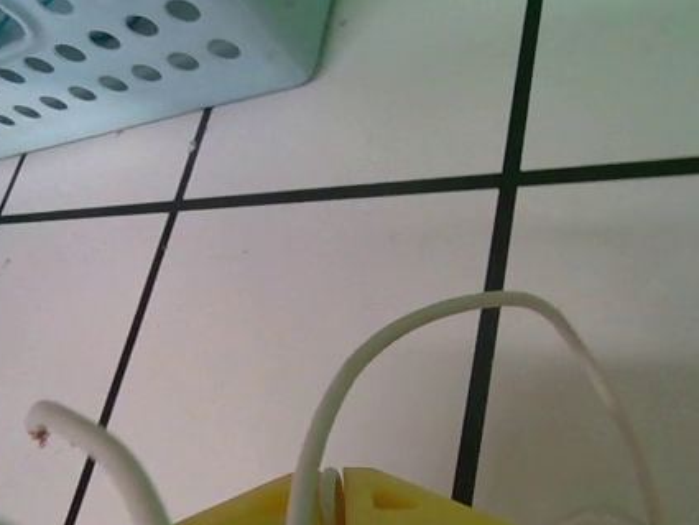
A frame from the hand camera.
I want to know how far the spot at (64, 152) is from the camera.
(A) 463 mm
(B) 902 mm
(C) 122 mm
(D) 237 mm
(D)
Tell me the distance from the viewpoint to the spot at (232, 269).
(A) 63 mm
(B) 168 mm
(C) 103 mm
(B)
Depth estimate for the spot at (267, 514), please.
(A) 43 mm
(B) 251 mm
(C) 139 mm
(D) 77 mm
(D)
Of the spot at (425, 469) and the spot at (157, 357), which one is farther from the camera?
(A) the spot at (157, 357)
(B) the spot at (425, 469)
(A)
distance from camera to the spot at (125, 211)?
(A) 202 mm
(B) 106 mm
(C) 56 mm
(A)
